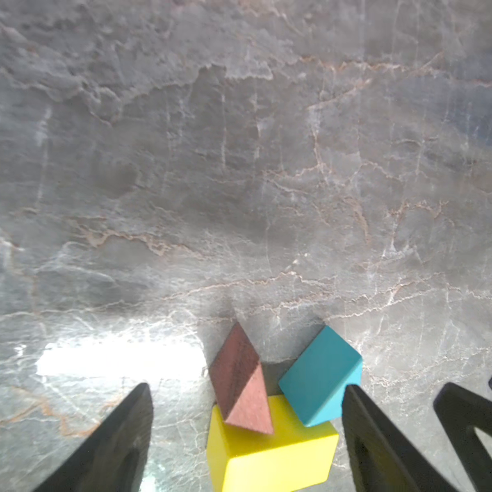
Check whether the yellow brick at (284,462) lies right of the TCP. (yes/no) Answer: Yes.
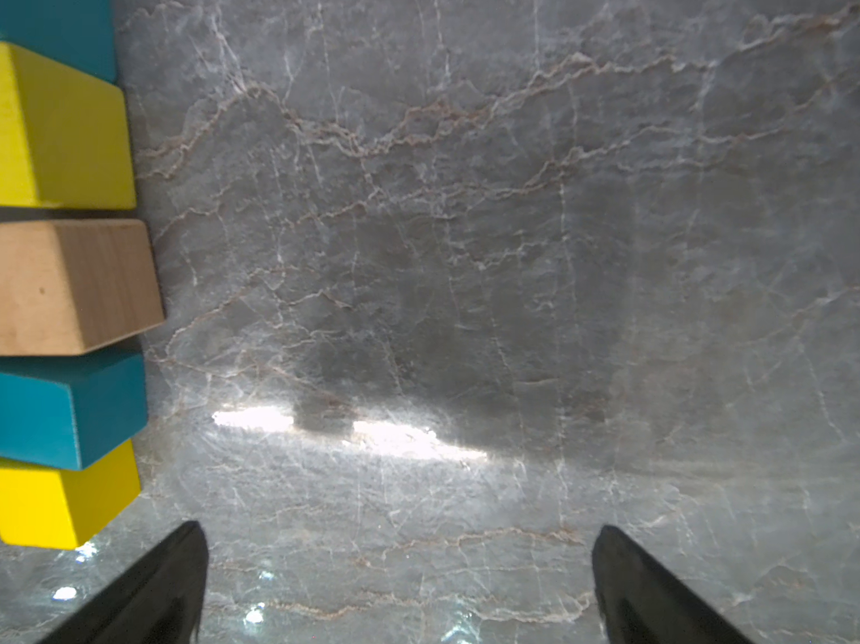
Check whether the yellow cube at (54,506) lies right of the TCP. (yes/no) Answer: No.
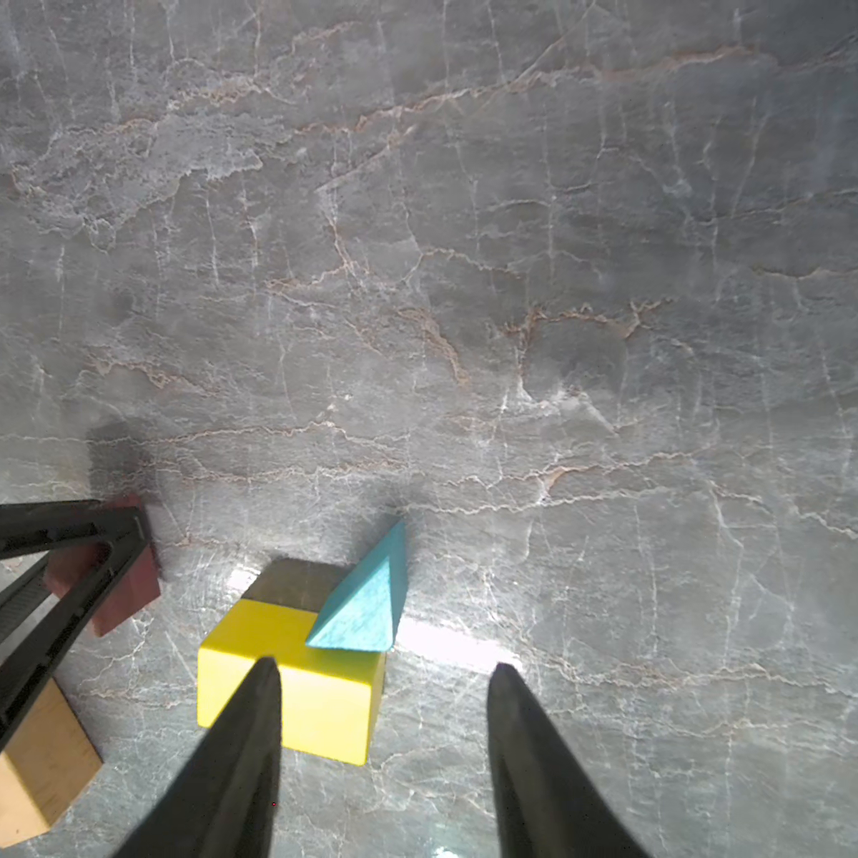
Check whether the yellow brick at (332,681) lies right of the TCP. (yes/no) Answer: No.
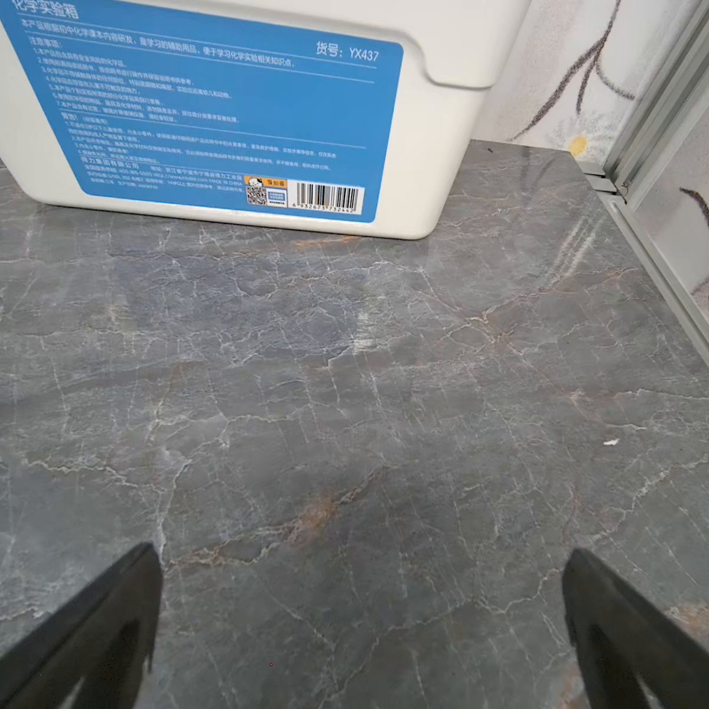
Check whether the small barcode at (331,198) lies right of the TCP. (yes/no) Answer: No.
